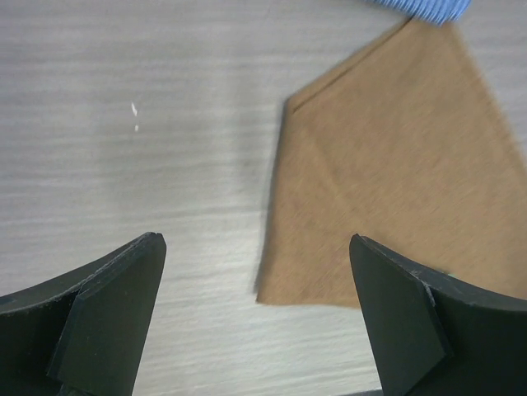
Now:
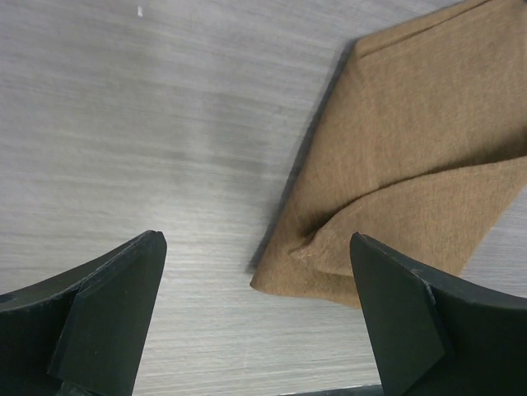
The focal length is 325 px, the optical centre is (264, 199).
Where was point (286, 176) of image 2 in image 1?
[266, 211]
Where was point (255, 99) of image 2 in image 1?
[226, 161]
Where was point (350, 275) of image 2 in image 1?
[344, 280]
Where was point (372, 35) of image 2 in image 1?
[303, 90]
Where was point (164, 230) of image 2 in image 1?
[183, 270]
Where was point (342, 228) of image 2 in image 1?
[321, 242]
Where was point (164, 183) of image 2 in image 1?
[175, 236]
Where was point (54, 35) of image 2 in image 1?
[89, 159]
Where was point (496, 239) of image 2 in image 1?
[492, 221]
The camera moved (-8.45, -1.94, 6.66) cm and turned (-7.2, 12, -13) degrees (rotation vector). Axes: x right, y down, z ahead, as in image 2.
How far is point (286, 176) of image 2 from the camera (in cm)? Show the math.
In image 1: (266, 211)
Lens distortion: small
Corrected for the turn = (266, 211) rotated by (7.2, -12, 13) degrees = (199, 162)
Disparity in x = 199 − 286 = -87 px
Pixels from centre = 199 − 264 = -65 px
Depth = (focal length × move right − pixels from centre × move ahead) ÷ disparity = (325 × (-8.45) − (-65) × 6.66) ÷ (-87) = (-2746.25 − (-432.9)) ÷ (-87) = -2313.35 ÷ (-87) = 26.6 cm
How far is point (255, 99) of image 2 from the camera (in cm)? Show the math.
In image 1: (226, 161)
Lens distortion: small
Corrected for the turn = (226, 161) rotated by (7.2, -12, 13) degrees = (168, 100)
Disparity in x = 168 − 255 = -87 px
Pixels from centre = 168 − 264 = -96 px
Depth = (focal length × move right − pixels from centre × move ahead) ÷ disparity = (325 × (-8.45) − (-96) × 6.66) ÷ (-87) = (-2746.25 − (-639.36)) ÷ (-87) = -2106.89 ÷ (-87) = 24.2 cm
